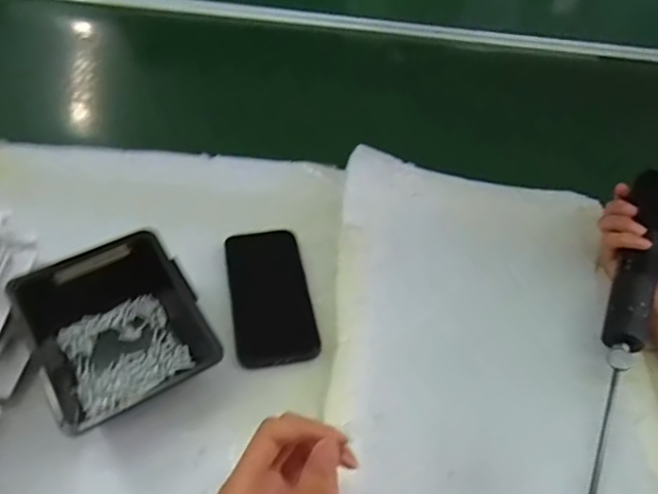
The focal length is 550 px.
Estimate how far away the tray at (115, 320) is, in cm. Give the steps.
Opposite edges: (40, 370), (194, 294)
Actual size across the view ≈ 13.7 cm
Apparent size = √((194 - 40)² + (370 - 294)²) = 172 px
Depth = focal length · actual size / apparent size = 550 · 13.7 / 172 = 43.8 cm
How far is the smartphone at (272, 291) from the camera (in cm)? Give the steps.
Opposite edges: (260, 232), (279, 365)
Actual size across the view ≈ 12.4 cm
Apparent size = √((279 - 260)² + (365 - 232)²) = 134 px
Depth = focal length · actual size / apparent size = 550 · 12.4 / 134 = 50.9 cm
